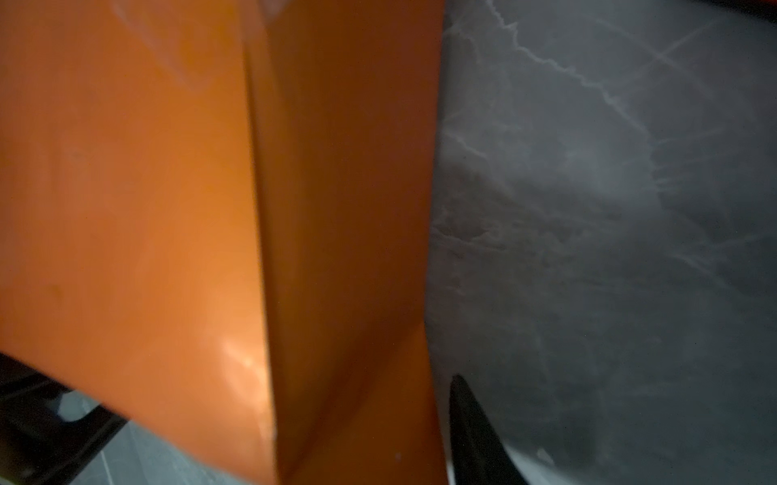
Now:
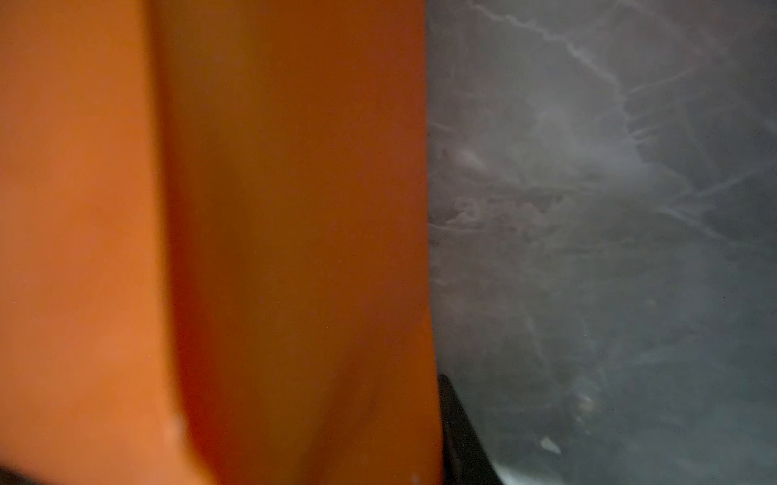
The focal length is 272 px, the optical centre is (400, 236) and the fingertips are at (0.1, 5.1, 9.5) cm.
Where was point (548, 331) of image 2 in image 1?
[554, 351]
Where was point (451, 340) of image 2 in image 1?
[464, 345]
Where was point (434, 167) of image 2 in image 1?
[464, 188]
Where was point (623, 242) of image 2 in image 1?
[635, 280]
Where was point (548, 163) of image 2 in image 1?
[573, 198]
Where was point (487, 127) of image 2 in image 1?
[519, 158]
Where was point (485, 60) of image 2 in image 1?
[524, 97]
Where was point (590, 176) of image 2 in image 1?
[611, 216]
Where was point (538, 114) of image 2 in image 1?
[568, 153]
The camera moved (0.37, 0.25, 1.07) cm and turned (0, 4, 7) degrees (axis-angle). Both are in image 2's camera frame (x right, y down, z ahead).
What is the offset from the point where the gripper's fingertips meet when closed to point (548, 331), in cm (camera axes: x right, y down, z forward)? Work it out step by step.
Same point in image 1: (554, 351)
Lens distortion: small
Corrected for the turn = (554, 351) rotated by (0, -4, -7) degrees = (542, 329)
Shift in x = 542 - 548 = -6 px, too small to triangulate
Depth by eye ≈ 8.5 cm
Right of the camera ≈ 4.6 cm
Down from the camera ≈ 2.8 cm
Offset = (right, down, depth) - fingertips = (4.6, 2.8, 8.5) - (0.1, 5.1, 9.5) = (4.5, -2.3, -1.0) cm
Between the fingers? no
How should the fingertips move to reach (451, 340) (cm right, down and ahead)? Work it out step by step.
Same point in image 1: (464, 345)
Lens distortion: small
Corrected for the turn = (464, 345) rotated by (0, -4, -7) degrees = (457, 336)
Shift in x = 457 - 451 = 6 px, too small to triangulate
Depth by eye ≈ 9.5 cm
Right of the camera ≈ 1.8 cm
Down from the camera ≈ 3.4 cm
Offset = (right, down, depth) - fingertips = (1.8, 3.4, 9.5) - (0.1, 5.1, 9.5) = (1.7, -1.7, 0.0) cm
Between the fingers? maybe
